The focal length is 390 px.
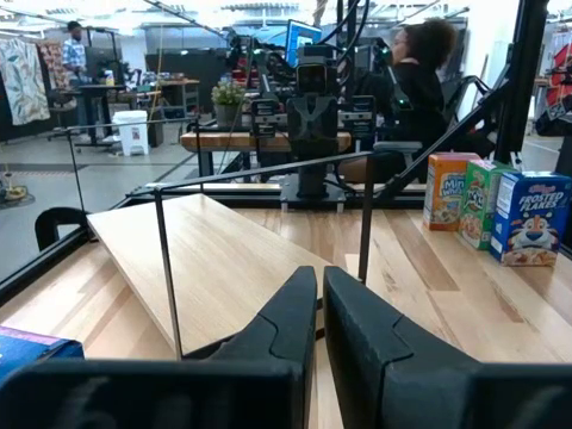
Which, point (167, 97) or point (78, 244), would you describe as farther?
point (167, 97)

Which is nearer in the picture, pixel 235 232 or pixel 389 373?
pixel 389 373

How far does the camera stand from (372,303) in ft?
0.264

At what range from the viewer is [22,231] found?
3.035 metres

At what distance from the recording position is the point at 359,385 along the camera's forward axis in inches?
2.76

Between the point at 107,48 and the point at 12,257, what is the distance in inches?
134.77

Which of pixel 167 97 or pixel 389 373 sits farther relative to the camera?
pixel 167 97

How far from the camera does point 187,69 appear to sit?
4.956 m

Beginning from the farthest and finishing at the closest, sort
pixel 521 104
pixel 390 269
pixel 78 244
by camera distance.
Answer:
pixel 521 104, pixel 78 244, pixel 390 269

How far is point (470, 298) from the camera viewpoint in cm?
45.4

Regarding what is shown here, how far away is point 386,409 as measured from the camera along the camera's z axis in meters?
0.057

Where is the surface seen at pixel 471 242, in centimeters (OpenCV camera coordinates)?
(28.9, 4.4, 59.8)

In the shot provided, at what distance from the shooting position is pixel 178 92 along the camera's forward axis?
16.804ft

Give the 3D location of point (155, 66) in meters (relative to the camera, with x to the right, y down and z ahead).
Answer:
(-1.689, -1.922, 5.001)

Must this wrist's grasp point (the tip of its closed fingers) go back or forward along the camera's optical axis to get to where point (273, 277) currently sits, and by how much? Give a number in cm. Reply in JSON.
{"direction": "forward", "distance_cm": 30.9}

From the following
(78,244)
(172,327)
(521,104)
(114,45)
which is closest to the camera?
(172,327)

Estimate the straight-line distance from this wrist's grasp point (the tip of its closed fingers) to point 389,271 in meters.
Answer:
0.438

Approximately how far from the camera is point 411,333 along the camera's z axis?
0.067 m

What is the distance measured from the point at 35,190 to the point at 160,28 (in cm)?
249.3

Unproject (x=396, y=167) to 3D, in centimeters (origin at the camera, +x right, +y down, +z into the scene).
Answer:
(63.9, -27.2, 223.4)

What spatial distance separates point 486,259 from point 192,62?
5034 mm

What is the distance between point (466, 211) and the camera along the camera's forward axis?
0.618m

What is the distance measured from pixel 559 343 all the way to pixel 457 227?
29.7 cm

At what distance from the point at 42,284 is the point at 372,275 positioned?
0.429 metres

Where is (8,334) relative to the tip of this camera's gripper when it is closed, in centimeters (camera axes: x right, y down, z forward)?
(-15.7, 4.3, 9.3)

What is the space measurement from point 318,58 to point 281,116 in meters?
0.102

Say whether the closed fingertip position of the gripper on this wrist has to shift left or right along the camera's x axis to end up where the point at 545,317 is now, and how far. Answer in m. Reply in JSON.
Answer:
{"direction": "right", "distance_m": 0.273}
